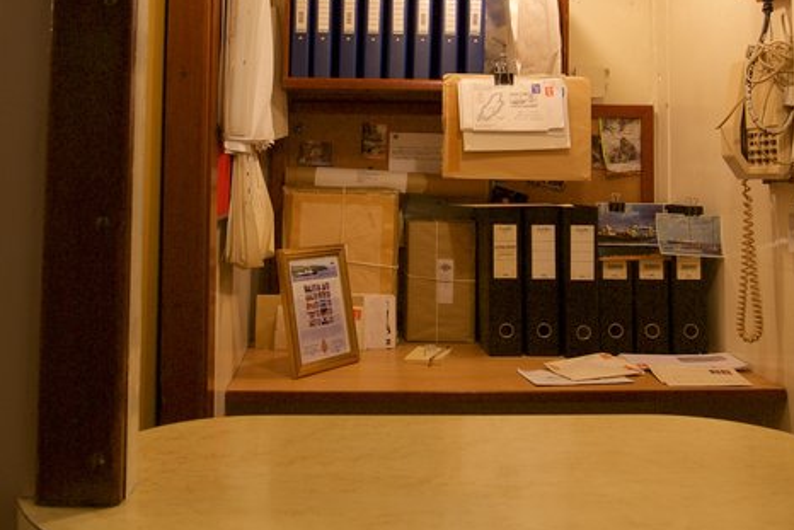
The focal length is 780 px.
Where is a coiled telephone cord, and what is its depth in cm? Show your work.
Position in the image: (748, 276)
Endpoints: (747, 179), (750, 343)
Span in pixels = √((750 − 747)² + (343 − 179)²) = 164 px
Physical span ≈ 33.4 cm
Depth = focal length × physical span ÷ span in pixels = 780 × 33.4 ÷ 164 = 158.9 cm
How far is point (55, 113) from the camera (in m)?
0.716
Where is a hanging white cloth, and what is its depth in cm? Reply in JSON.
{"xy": [247, 104], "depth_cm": 147.1}
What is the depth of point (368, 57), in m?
1.713
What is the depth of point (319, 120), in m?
1.916
